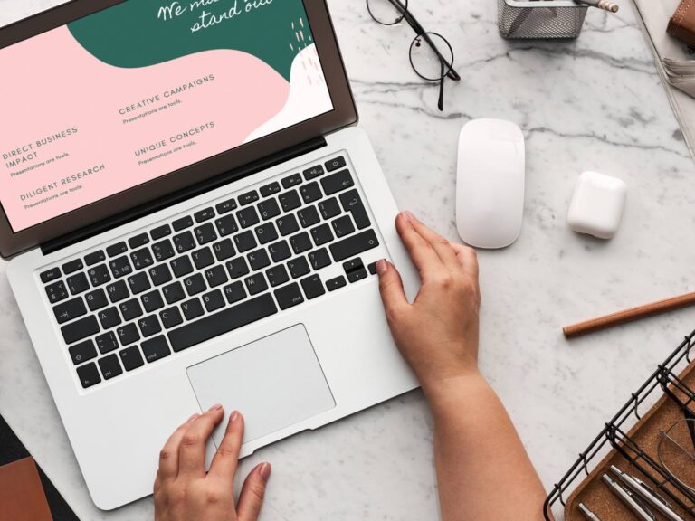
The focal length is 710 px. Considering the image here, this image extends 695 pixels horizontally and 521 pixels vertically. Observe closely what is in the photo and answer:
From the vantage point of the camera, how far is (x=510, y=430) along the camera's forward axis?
0.82 metres

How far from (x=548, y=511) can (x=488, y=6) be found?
24.8 inches

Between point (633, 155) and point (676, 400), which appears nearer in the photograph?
point (676, 400)

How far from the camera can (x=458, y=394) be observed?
2.67 ft

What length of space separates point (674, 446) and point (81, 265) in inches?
27.2

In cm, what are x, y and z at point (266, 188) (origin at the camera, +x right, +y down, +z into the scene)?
(-10, -9, 86)

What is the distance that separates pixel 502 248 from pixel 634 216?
174mm

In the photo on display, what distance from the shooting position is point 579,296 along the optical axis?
0.88 meters

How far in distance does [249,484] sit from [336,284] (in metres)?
0.26

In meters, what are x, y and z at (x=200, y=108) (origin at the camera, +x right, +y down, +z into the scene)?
(-0.17, -0.17, 0.82)

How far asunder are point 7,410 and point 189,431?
245 mm

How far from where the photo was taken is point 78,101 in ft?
2.61

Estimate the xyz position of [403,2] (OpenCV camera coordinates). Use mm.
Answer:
(74, -341, 939)

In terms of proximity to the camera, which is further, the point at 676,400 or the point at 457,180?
the point at 457,180

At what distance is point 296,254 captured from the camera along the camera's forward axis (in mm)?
844

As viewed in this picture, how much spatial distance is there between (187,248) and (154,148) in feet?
0.40

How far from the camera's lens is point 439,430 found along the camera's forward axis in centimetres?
82

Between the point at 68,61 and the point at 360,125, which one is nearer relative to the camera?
the point at 68,61

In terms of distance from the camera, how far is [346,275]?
0.84 metres

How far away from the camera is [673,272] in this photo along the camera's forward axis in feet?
2.87

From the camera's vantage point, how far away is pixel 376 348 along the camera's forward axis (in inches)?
33.1
